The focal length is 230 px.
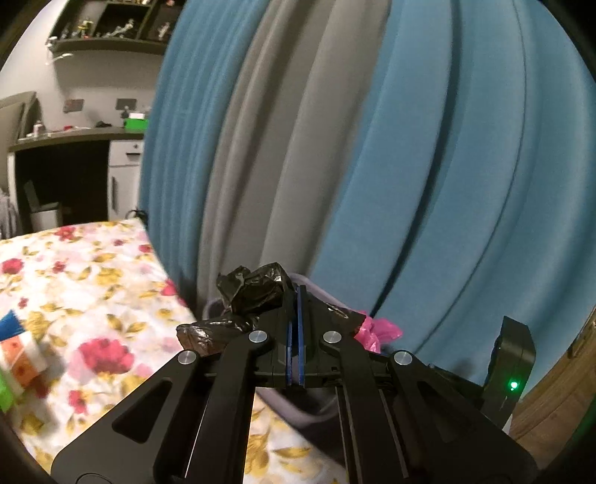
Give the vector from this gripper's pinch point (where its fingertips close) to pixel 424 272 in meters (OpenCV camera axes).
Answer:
(0.192, 0.018, 0.164)

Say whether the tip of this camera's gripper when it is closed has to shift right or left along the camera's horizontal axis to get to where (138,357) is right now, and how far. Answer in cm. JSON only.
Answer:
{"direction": "left", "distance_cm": 20.8}

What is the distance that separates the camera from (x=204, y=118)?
0.461 meters

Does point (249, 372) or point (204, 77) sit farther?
point (204, 77)

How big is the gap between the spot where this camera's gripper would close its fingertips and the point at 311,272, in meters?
0.328

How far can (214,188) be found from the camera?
48.4cm

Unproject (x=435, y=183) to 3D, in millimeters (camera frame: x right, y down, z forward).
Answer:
(215, -82, 294)

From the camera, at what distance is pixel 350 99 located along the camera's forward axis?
1.050ft

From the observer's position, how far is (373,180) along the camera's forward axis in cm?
32.8

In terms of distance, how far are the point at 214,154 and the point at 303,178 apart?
0.235 metres

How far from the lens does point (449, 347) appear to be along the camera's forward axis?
0.275 meters

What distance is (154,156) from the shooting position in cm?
85.0

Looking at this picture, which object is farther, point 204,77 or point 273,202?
point 204,77

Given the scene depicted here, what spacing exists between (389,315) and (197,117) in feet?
2.189

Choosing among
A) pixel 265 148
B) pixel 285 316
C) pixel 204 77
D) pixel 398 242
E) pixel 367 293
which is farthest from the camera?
pixel 204 77

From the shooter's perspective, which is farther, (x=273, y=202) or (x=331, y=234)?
(x=273, y=202)

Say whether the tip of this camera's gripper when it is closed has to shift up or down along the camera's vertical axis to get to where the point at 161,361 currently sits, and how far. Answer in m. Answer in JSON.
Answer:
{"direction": "down", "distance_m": 0.129}

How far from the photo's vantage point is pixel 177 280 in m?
0.711

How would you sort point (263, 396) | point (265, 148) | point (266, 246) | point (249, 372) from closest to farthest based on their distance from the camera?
point (249, 372), point (263, 396), point (265, 148), point (266, 246)

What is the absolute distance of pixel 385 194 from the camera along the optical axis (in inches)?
12.62

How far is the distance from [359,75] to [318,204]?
0.808 ft

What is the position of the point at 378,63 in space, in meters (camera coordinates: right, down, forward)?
(0.146, -0.305, 0.291)

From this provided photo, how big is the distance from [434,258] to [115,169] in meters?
1.414

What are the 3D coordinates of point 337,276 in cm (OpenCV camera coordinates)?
(7.8, 7.2, 40.6)

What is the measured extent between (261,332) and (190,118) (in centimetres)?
69.5

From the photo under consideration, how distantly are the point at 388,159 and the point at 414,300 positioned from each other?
218 millimetres

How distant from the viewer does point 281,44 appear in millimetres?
311
